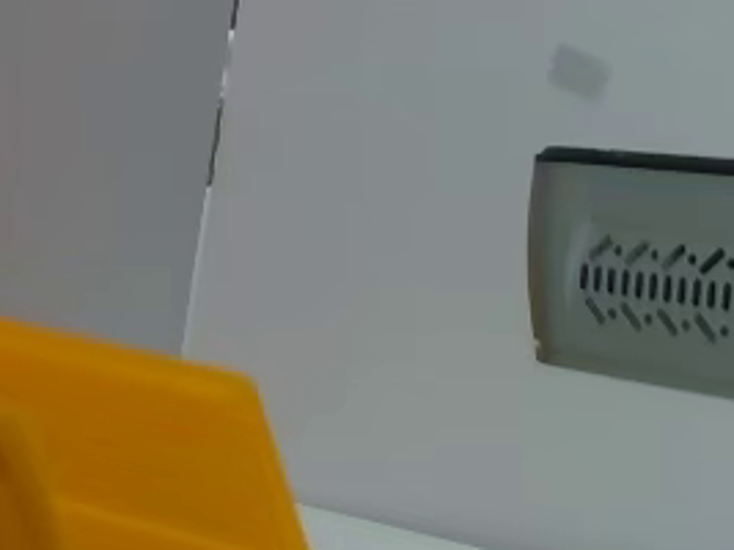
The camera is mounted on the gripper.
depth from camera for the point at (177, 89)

89.2 centimetres.

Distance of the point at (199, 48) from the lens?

90.5 centimetres.

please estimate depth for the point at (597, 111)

88.1 centimetres.

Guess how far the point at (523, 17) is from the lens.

88.9 centimetres.

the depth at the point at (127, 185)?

86.6 centimetres.

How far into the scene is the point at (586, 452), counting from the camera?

89.1 centimetres.

